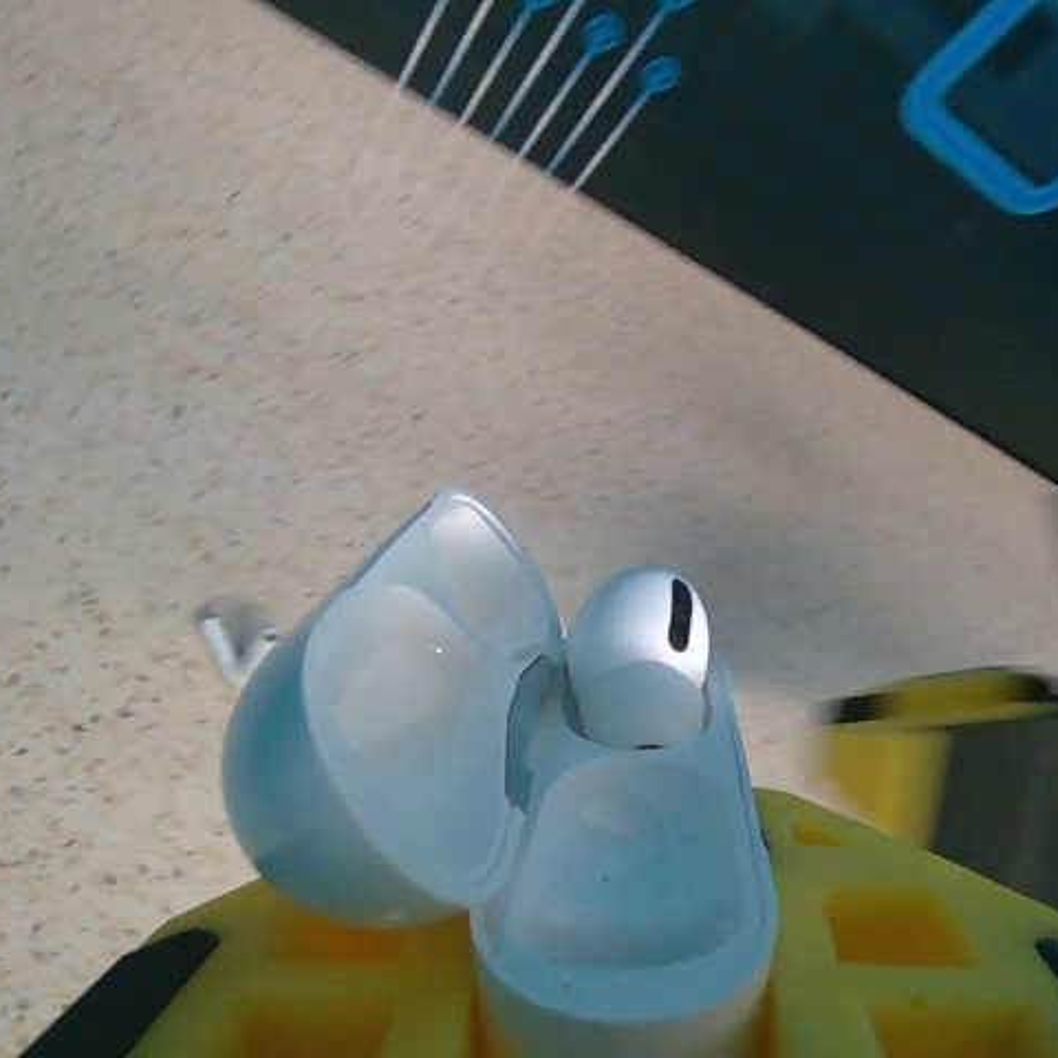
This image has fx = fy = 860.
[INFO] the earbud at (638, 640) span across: 0.014 metres
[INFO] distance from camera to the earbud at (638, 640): 0.081 metres
